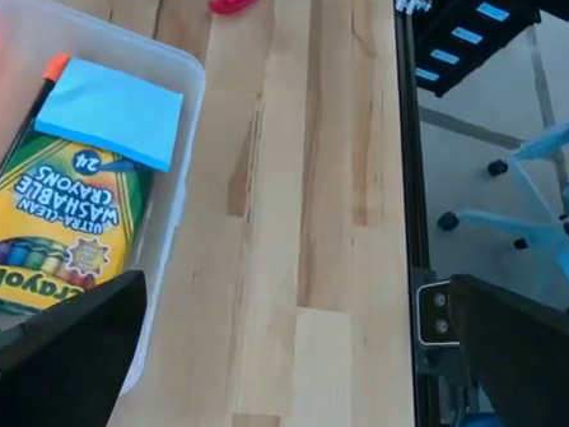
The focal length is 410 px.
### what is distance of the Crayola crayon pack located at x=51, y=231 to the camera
~21.2 cm

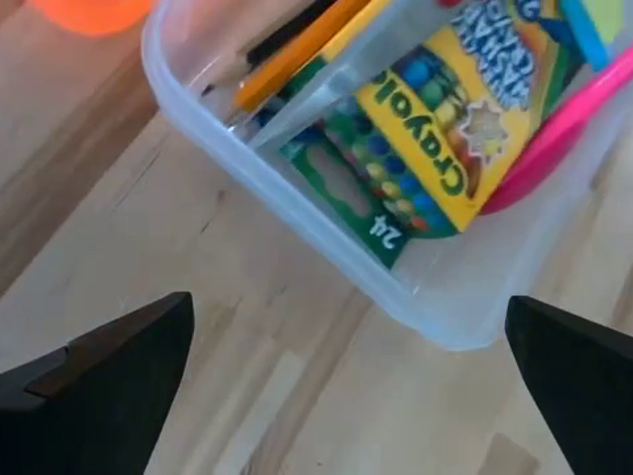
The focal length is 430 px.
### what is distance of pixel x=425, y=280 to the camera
~16.2 cm

